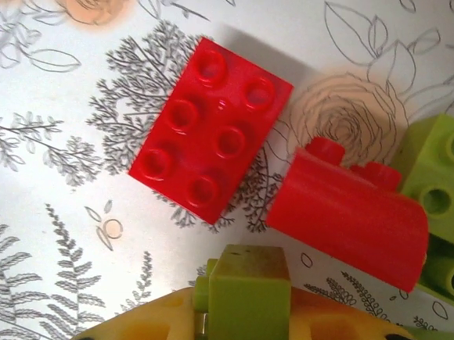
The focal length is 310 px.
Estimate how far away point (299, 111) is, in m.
0.106
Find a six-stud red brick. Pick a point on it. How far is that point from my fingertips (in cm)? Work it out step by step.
Where the fingertips would meet: pixel (238, 302), depth: about 9.3 cm
Six-stud red brick: pixel (210, 128), depth: about 9.0 cm
Forward = object depth - fingertip depth = 9.0 - 9.3 = -0.3 cm
Right of the fingertips: about -0.8 cm
Down from the fingertips: about -5.2 cm
Total distance = sqrt(forward^2 + right^2 + down^2) = sqrt((-0.3)^2 + (-0.8)^2 + (-5.2)^2) = 5.3 cm
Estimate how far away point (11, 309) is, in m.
0.120
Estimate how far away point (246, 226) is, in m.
0.109
